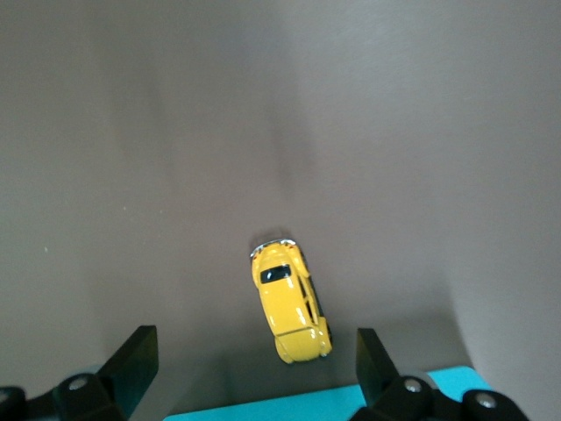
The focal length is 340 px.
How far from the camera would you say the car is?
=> 0.274 metres
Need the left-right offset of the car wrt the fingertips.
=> right: 0.017 metres
